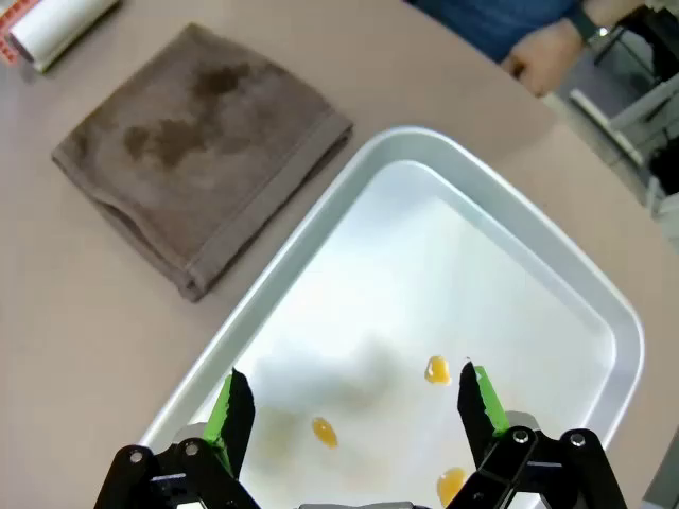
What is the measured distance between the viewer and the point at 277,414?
23.4 cm

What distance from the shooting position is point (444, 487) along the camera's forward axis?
0.793ft

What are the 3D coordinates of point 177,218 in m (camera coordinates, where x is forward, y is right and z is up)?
(0.236, -0.104, 0.028)

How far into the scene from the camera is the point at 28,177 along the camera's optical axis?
0.777 feet

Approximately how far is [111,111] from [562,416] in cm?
42.7

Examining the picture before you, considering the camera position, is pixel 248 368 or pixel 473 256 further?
pixel 473 256

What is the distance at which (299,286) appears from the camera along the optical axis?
0.25 m

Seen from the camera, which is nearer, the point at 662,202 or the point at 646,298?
the point at 646,298

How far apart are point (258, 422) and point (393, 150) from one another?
0.669ft

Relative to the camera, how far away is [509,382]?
0.26 meters

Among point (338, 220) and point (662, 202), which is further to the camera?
point (662, 202)

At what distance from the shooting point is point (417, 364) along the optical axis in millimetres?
253

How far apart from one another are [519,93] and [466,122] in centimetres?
7.6

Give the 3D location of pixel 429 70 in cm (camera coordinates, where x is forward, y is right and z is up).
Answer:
(29.7, 7.6, 16.3)

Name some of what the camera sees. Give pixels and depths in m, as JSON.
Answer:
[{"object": "tray", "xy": [509, 266], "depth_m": 0.274}]

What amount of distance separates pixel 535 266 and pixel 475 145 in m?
0.11

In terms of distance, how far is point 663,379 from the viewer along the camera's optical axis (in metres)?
0.28

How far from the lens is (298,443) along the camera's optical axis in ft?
0.77
